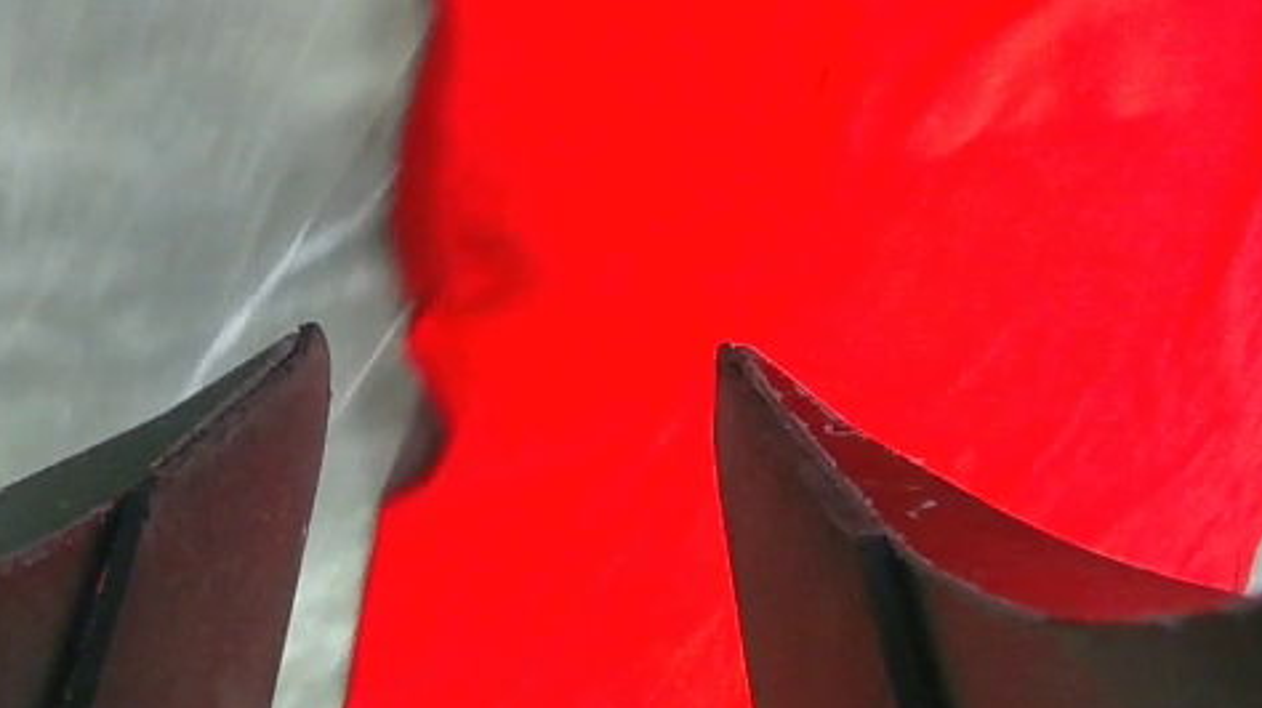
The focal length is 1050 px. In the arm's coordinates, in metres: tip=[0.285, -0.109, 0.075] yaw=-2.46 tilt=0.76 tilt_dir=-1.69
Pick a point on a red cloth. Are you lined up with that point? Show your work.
Red cloth: at (1047, 179)
Spot straight below the gripper: (341, 226)
Gap right in the picture ≈ 0.224 m
Gap up in the picture ≈ -0.029 m, ignoring height (the point only appears above the landing spot because of the viewpoint)
Picture right, in the arm's axes = (cos(yaw), sin(yaw)) = (cos(-2.46), sin(-2.46)) = (-0.777, -0.630)
Picture up, in the arm's axes = (-sin(yaw), cos(yaw)) = (0.630, -0.777)
Move = gap right · picture right + gap up · picture up = 0.224 · (-0.777, -0.630) + (-0.029) · (0.630, -0.777) = (-0.192, -0.119) m
New position = tip + move = (0.285, -0.109) + (-0.192, -0.119) = (0.093, -0.228) m
Length of the move = √((-0.192)² + (-0.119)²) = 0.226 m
Lined up (within 0.02 m)? 0.226 ≥ 0.02, so no
